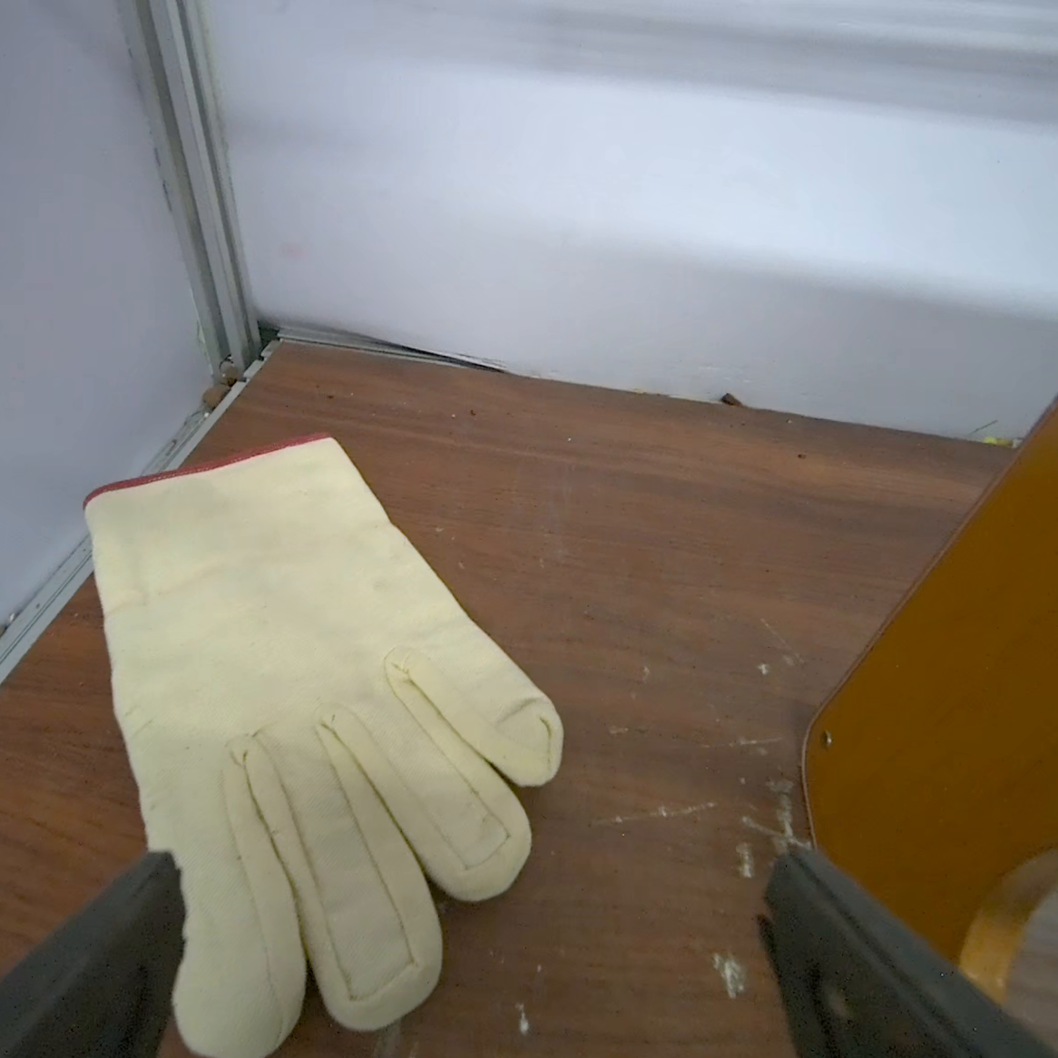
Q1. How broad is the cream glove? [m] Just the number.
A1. 0.145

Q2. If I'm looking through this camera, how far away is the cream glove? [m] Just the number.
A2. 0.233

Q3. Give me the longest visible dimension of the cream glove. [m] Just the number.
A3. 0.250

